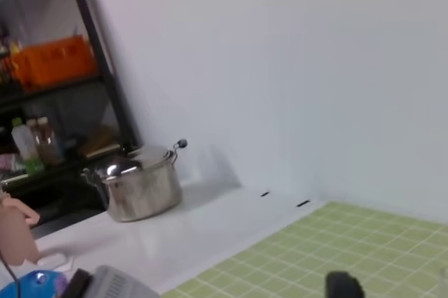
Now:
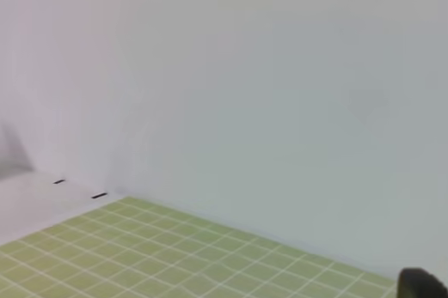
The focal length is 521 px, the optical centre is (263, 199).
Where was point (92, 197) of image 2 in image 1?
[297, 206]
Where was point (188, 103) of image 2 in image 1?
[386, 108]
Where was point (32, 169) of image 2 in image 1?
[240, 185]
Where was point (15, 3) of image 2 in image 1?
[216, 42]
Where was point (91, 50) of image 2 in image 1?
[287, 73]
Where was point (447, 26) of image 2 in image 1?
out of view
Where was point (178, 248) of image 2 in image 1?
[392, 247]
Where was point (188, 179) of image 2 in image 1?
[390, 180]
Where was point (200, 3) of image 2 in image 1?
[394, 11]
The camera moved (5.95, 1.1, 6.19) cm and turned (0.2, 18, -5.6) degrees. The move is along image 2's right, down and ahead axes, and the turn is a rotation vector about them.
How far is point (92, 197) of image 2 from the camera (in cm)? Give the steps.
Match in image 1: (297, 206)
Lens distortion: small
With the camera's turn undone = (297, 206) rotated by (-0.2, -18, 5.6) degrees = (130, 203)
Disparity in x = 130 - 92 = 38 px
Pixels from centre = 130 - 263 = -133 px
Depth = (focal length * move right - pixels from centre * move ahead) / disparity = (521 * 5.95 - (-133) * 6.19) / 38 = (3099.95 - (-823.27)) / 38 = 3923.22 / 38 = 103.2 cm
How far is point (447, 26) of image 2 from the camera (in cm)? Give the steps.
Match in image 1: out of view, so can't triangulate
Depth by eye ~ 56.7 cm
